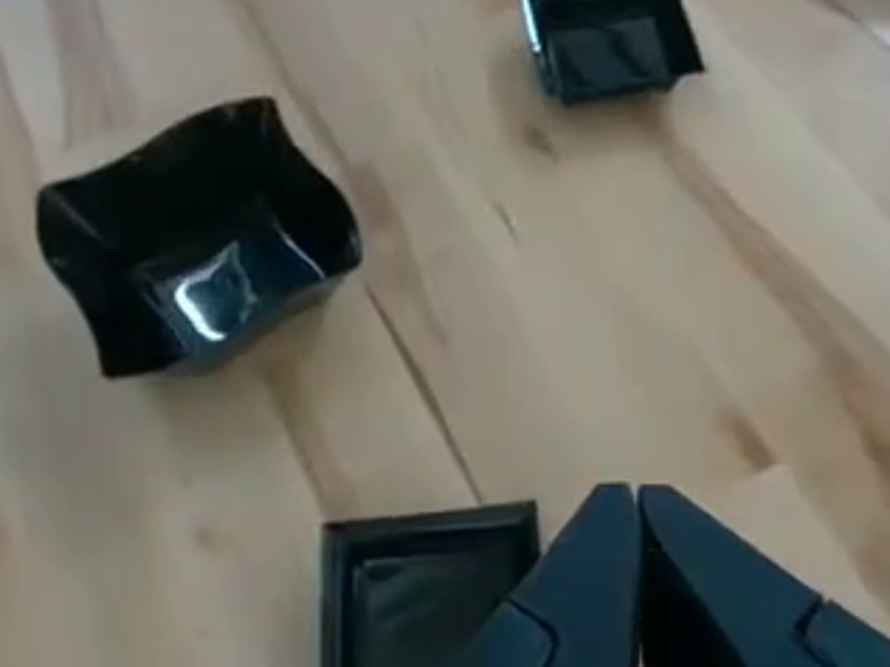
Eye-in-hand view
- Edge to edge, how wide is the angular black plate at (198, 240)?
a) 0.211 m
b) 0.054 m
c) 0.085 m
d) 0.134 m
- c
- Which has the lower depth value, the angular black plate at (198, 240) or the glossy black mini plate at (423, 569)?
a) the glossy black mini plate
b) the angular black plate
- a
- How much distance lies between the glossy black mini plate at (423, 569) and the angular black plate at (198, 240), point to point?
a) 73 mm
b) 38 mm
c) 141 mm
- c
